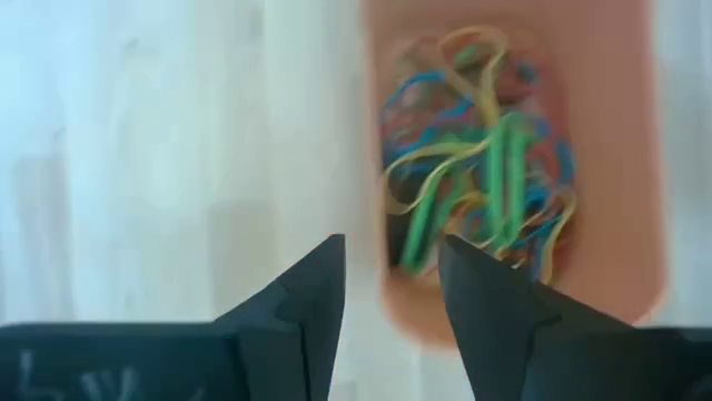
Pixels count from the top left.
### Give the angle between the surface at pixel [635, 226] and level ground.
82°

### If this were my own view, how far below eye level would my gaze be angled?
87°

